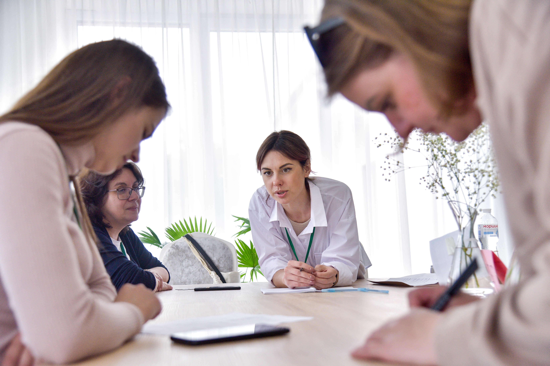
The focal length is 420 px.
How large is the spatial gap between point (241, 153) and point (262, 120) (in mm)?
413

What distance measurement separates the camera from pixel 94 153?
923 millimetres

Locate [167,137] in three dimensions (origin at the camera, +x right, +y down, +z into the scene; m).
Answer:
(-1.08, -0.45, 4.24)

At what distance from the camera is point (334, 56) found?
736 millimetres

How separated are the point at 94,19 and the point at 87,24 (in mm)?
89

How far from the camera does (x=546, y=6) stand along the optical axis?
1.44 feet

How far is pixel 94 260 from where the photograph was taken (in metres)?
0.98

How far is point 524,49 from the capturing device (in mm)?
444

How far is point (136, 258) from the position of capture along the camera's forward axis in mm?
2500

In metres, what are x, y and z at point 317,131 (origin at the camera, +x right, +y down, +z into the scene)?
(0.45, -0.55, 4.50)

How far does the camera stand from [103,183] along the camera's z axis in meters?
2.18

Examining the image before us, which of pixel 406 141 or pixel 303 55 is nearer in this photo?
pixel 406 141

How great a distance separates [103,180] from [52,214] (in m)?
1.59

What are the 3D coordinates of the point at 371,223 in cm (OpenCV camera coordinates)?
(101, 42, 444)

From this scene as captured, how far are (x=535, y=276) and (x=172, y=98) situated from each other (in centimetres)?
416

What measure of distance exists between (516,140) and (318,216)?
75.1 inches

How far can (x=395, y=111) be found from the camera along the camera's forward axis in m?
0.76

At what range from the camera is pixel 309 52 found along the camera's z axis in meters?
4.53

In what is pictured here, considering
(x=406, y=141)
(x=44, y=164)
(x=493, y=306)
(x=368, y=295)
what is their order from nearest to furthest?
1. (x=493, y=306)
2. (x=44, y=164)
3. (x=406, y=141)
4. (x=368, y=295)

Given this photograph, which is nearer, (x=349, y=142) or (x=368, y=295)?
(x=368, y=295)

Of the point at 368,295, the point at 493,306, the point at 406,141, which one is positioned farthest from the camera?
the point at 368,295

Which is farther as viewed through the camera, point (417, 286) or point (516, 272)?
point (417, 286)

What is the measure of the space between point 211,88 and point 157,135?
0.73 meters
